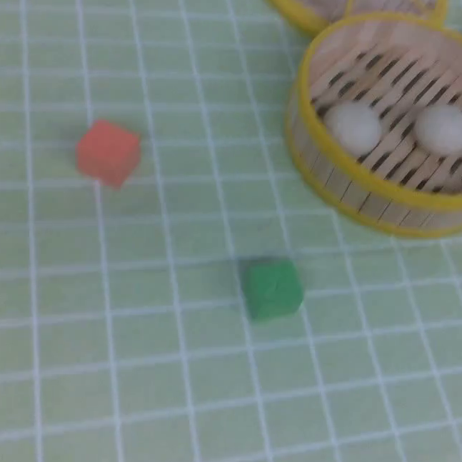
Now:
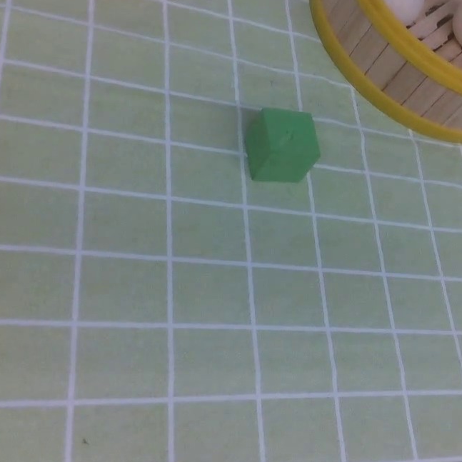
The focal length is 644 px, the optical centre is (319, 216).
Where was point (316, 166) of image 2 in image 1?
[308, 294]
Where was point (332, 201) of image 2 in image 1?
[325, 323]
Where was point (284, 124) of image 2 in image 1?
[269, 274]
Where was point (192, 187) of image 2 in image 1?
[201, 342]
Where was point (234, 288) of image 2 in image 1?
[247, 426]
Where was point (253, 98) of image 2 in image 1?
[245, 247]
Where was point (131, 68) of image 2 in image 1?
[140, 248]
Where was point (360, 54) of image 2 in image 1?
[332, 187]
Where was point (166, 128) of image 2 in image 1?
[174, 294]
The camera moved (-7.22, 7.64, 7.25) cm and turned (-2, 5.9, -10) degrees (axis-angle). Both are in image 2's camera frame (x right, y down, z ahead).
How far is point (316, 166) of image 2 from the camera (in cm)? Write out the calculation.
Same point in image 1: (308, 294)
Lens distortion: small
Corrected for the turn = (308, 294) rotated by (2, -5.9, 10) degrees = (230, 263)
Parallax in y = 263 - 166 = 97 px
Pixels from centre = 263 - 216 = 47 px
Depth = (focal length · move down - pixels from centre · move ahead) / parallax = (644 · 7.64 - 47 · 7.25) / 97 = (4920.16 - 340.75) / 97 = 4579.41 / 97 = 47.2 cm
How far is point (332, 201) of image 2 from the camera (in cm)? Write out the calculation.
Same point in image 1: (325, 323)
Lens distortion: small
Corrected for the turn = (325, 323) rotated by (2, -5.9, 10) degrees = (242, 294)
Parallax in y = 294 - 201 = 93 px
Pixels from centre = 294 - 216 = 78 px
Depth = (focal length · move down - pixels from centre · move ahead) / parallax = (644 · 7.64 - 78 · 7.25) / 93 = (4920.16 - 565.5) / 93 = 4354.66 / 93 = 46.8 cm
